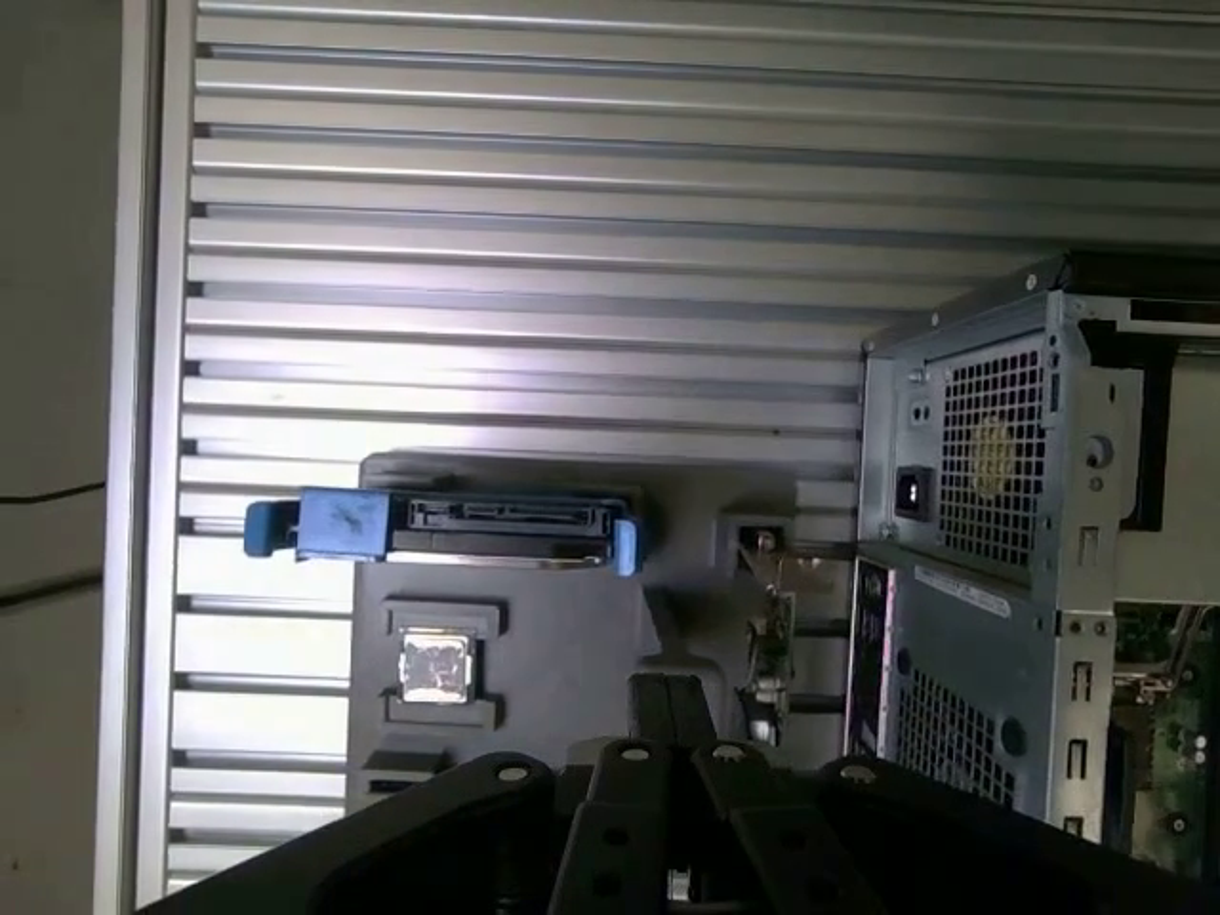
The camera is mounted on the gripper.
the processor chip located at (433, 662) width	3.5 centimeters
distance from camera to the processor chip located at (433, 662)	36.1 centimeters
